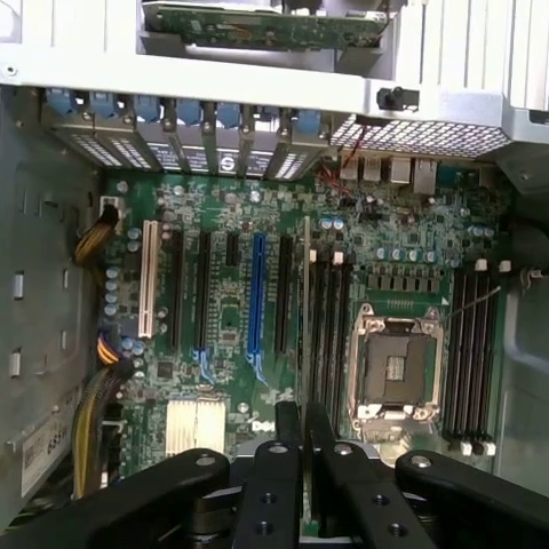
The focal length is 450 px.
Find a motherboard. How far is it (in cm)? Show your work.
Position in the image: (347, 292)
Edge pixels: (99, 321), (500, 310)
Apparent size = √((500 - 99)² + (321 - 310)²) = 401 px
True size ≈ 31.7 cm
Depth = focal length × true size / apparent size = 450 × 31.7 / 401 = 35.6 cm
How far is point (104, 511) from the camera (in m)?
0.080
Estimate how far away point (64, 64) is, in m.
0.187
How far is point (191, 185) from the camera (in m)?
0.343
